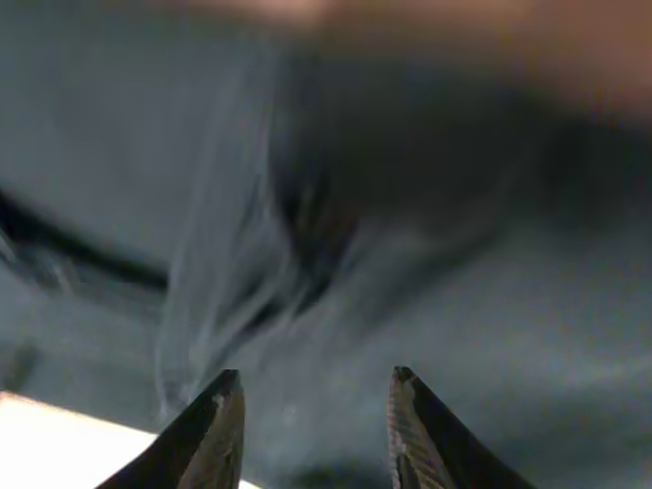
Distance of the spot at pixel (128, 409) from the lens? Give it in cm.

15.3 centimetres, roughly.

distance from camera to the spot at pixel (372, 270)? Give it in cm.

I'd estimate 12.9 centimetres.

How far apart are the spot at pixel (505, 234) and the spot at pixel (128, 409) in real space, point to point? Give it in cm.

The distance is about 13.7 centimetres.

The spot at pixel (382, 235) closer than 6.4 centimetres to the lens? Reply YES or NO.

NO

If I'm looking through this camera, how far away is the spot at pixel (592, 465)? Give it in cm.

15.5 centimetres.

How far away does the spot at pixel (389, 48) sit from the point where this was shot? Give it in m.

0.112 metres.

